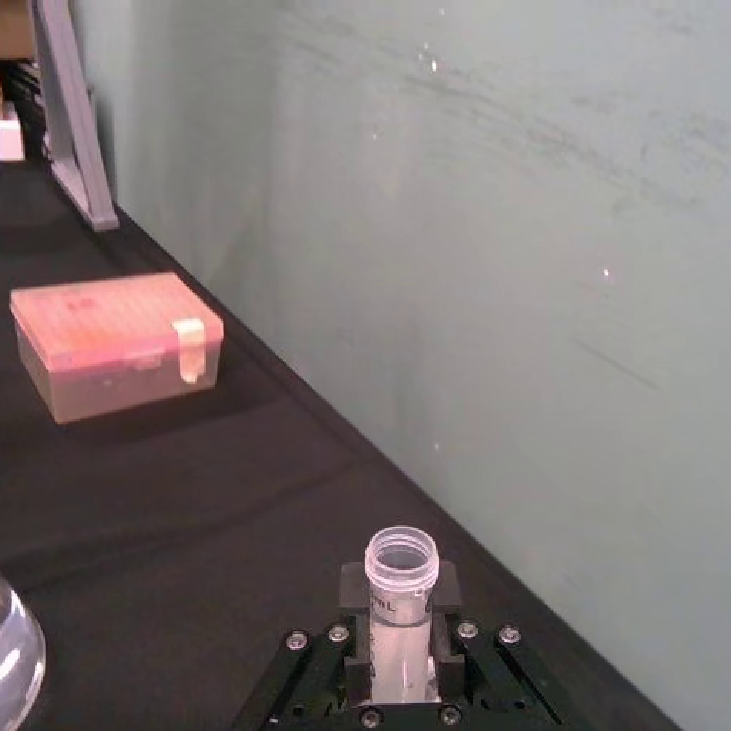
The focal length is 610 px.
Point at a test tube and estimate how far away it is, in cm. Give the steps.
Pixel: (401, 553)
Endpoints: (370, 615), (430, 615)
Span in the image = 430 − 370 = 60 px
Physical span ≈ 1.5 cm
Distance from the camera = focal length × physical span ÷ span in the image = 610 × 1.5 ÷ 60 = 15.2 cm
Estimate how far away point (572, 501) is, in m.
0.747
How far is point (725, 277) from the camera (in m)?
0.558
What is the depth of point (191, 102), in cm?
117.9
